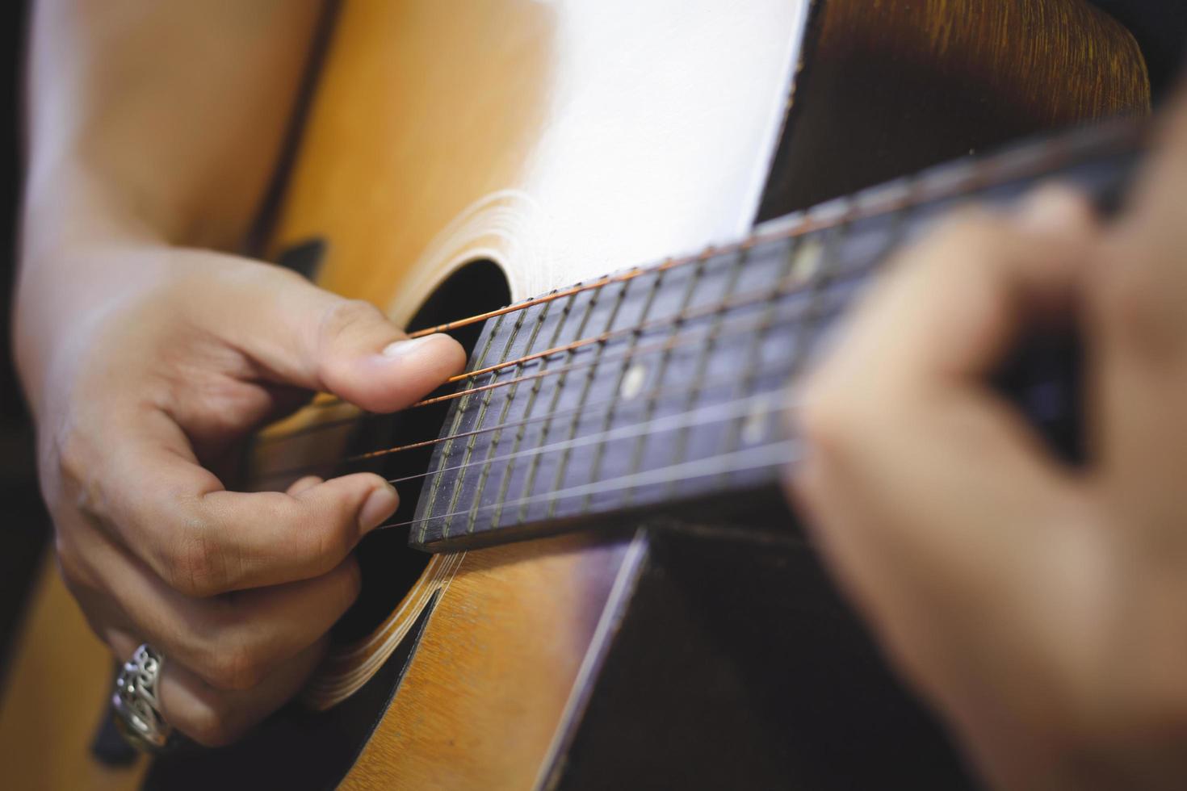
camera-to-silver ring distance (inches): 8.6
